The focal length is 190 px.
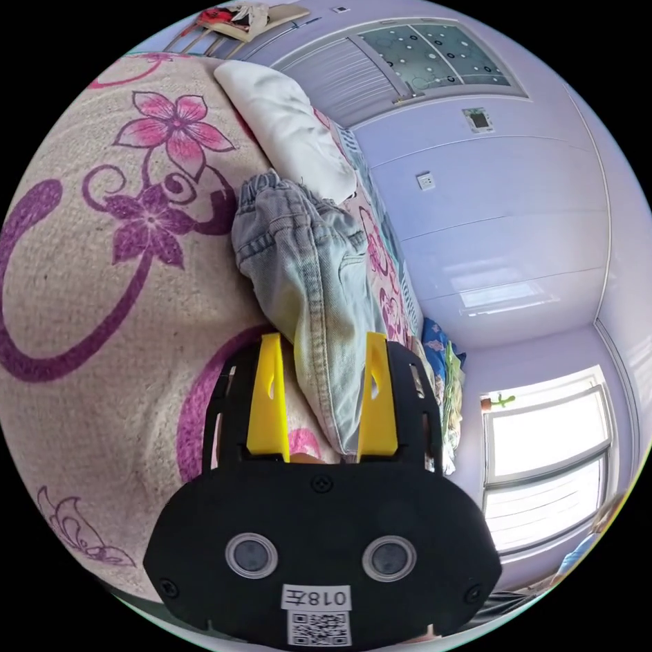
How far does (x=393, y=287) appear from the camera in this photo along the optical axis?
0.821 meters

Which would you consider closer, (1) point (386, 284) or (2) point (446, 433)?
(1) point (386, 284)

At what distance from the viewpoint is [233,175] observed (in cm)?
17.8

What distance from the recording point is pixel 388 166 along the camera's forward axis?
1.127 m

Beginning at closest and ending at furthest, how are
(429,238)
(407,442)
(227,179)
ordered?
(407,442) < (227,179) < (429,238)

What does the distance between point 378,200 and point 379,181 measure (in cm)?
29.1

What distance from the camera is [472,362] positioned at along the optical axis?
6.001 feet

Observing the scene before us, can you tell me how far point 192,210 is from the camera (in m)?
0.133

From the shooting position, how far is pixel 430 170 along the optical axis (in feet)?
3.402

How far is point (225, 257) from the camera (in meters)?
0.162

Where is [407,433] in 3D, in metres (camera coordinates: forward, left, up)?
(0.064, -0.032, -0.041)

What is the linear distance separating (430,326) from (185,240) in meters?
1.949

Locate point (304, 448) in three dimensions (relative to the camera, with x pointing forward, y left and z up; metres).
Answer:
(0.210, 0.027, -0.151)

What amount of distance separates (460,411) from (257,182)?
81.88 inches

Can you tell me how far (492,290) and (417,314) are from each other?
2.729ft

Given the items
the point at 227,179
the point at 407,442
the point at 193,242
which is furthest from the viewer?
the point at 227,179

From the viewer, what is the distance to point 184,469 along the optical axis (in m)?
0.092

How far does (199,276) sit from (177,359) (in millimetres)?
69

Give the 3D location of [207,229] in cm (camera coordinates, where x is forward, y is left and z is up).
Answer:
(14.7, 10.9, 8.9)

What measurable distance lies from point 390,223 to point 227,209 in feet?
4.730

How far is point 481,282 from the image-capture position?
1445 mm

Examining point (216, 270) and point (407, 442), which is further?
point (216, 270)

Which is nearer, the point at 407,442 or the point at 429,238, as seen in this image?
the point at 407,442
